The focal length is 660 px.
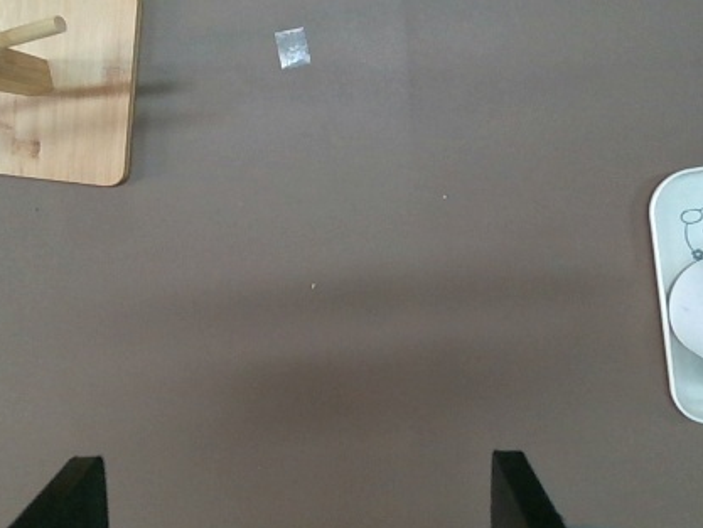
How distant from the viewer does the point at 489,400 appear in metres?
0.568

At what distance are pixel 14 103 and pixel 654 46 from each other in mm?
521

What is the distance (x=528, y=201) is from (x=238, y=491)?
35.1 centimetres

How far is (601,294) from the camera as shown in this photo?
1.816 feet

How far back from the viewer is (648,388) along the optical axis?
56.8 centimetres

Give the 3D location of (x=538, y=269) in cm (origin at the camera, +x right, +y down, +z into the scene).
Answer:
(15.6, 0.4, 54.9)

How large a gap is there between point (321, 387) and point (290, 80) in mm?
258

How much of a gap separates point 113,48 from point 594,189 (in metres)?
0.407

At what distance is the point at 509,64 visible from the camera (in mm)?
520

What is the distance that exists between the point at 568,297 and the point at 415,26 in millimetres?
258

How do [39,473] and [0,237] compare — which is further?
[39,473]

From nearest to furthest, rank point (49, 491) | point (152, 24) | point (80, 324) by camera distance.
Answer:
point (49, 491) < point (152, 24) < point (80, 324)

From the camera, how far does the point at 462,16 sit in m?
0.513

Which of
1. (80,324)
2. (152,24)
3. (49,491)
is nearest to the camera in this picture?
(49,491)

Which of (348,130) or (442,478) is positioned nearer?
(348,130)

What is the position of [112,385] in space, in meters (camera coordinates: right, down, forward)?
(-0.205, 0.103, 0.562)

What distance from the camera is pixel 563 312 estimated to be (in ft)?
1.823

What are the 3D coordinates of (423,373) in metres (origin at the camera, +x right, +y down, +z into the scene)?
(0.061, 0.092, 0.563)

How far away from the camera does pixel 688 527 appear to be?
0.589 metres

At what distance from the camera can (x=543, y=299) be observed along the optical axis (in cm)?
55.3

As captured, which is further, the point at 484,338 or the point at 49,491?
the point at 484,338

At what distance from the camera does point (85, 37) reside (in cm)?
50.7

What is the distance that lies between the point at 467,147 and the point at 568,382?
218 mm
